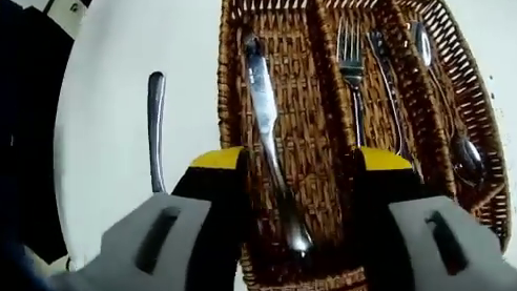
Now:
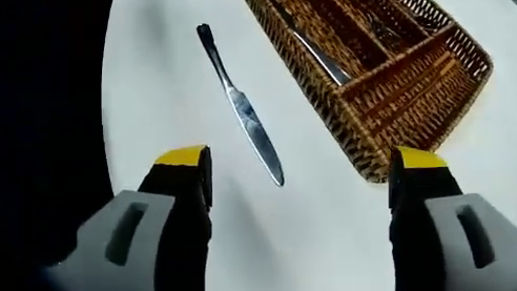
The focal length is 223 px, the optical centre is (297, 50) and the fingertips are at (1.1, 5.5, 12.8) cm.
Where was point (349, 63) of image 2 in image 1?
[325, 218]
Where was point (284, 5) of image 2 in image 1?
[277, 82]
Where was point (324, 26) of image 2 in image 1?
[319, 145]
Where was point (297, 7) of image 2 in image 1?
[297, 91]
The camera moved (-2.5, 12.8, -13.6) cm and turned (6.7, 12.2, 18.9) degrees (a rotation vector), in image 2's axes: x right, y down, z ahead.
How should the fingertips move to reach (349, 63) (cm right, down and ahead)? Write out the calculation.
Same point in image 1: (325, 218)
Lens distortion: too large to triangulate
Depth ≈ 27.0 cm
Right of the camera = (x - centre x) × depth / focal length = (349 - 297) × 27.0 / 223 = 6.3 cm
Down from the camera = (y - centre y) × depth / focal length = (63 - 50) × 27.0 / 223 = 1.6 cm
From the fingertips = (right, down, depth) - fingertips = (6.3, 1.6, 27.0) - (1.1, 5.5, 12.8) = (5.2, -3.9, 14.2) cm
Between the fingers? no
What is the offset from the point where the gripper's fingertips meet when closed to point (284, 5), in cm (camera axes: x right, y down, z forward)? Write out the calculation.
Same point in image 1: (277, 82)
Lens distortion: small
Corrected for the turn = (277, 82) rotated by (-6.7, -12.2, -18.9) degrees = (244, 124)
Disparity in y = 124 - 5 = 119 px
Pixels from centre = 124 - 50 = 74 px
Depth = (focal length × move down - pixels from centre × move ahead) / disparity = (223 × 12.8 - 74 × (-13.6)) / 119 = (2854.4 - (-1006.4)) / 119 = 3860.8 / 119 = 32.4 cm
Right of the camera = (x - centre x) × depth / focal length = (284 - 297) × 32.4 / 223 = -1.9 cm
Down from the camera = (y - centre y) × depth / focal length = (5 - 50) × 32.4 / 223 = -6.5 cm
From the fingertips = (right, down, depth) - fingertips = (-1.9, -6.5, 32.4) - (1.1, 5.5, 12.8) = (-3.0, -12.0, 19.6) cm
Between the fingers? no
